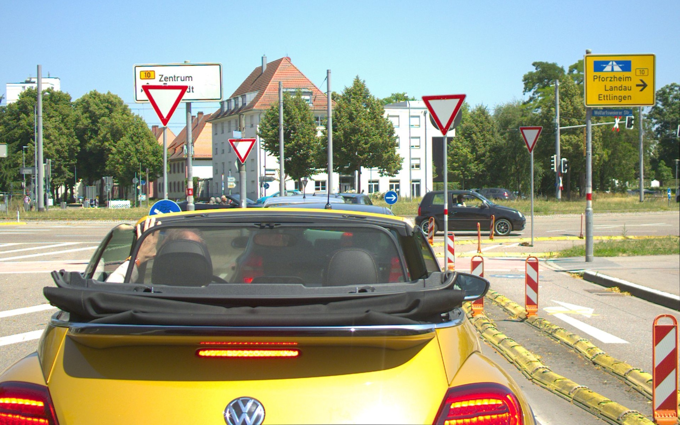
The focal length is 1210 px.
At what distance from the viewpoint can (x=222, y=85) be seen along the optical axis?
83.9 feet

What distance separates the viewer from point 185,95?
841 inches

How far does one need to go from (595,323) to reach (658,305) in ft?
9.62

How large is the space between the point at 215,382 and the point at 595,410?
5542 millimetres

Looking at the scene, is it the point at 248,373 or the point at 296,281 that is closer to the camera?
the point at 248,373

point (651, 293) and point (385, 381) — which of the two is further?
point (651, 293)

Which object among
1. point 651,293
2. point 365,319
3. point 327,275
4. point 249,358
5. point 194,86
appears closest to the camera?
point 249,358

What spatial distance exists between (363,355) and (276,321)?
1.38ft

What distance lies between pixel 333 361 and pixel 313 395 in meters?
0.11

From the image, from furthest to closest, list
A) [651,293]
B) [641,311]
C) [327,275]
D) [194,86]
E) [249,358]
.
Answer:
[194,86]
[651,293]
[641,311]
[327,275]
[249,358]

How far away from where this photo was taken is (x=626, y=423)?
7881 millimetres

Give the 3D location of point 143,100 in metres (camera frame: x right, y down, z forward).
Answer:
(-3.97, -2.20, 24.85)

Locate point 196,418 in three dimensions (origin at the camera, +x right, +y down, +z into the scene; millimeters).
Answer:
(-390, 574, 3341)

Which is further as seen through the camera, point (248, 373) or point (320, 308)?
point (320, 308)

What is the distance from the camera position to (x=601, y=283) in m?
20.8

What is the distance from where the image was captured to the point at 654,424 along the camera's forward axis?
25.2 ft

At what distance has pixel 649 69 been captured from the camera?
25.5 metres

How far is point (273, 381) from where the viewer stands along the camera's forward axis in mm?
3429

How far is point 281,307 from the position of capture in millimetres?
3794

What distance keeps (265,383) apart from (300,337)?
23 cm

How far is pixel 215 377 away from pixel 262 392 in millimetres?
141

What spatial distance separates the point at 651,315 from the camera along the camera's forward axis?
15485 mm

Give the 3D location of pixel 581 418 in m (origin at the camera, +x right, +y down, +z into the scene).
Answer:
(1.66, 1.43, 8.29)
